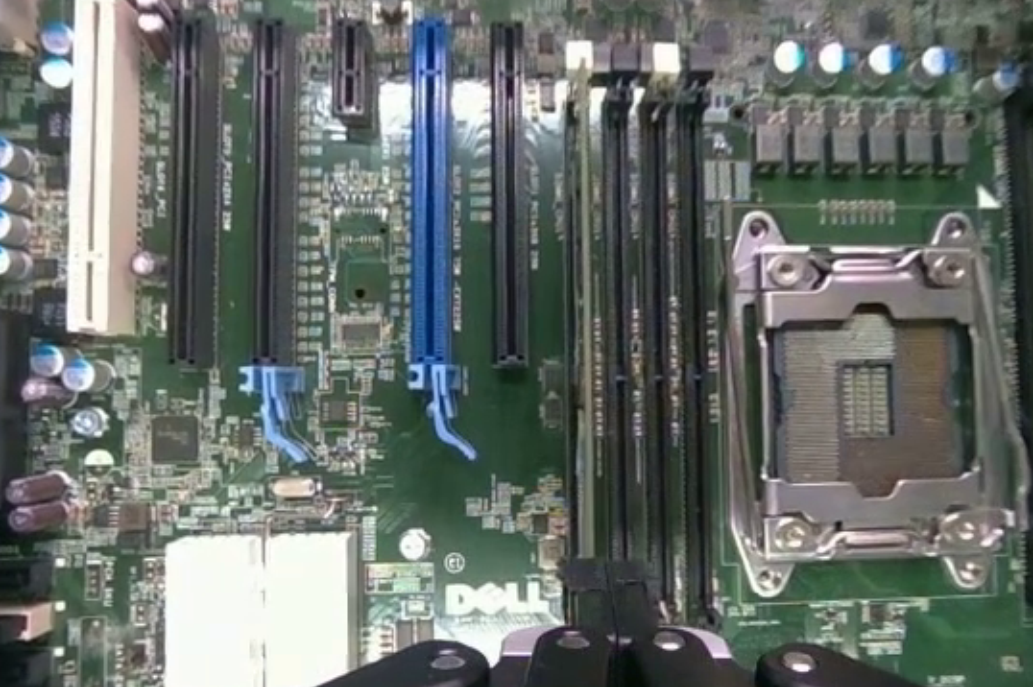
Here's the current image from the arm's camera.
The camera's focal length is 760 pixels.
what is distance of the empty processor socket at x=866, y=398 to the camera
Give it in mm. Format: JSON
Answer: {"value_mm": 204}
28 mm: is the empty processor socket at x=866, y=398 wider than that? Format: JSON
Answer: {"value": true}
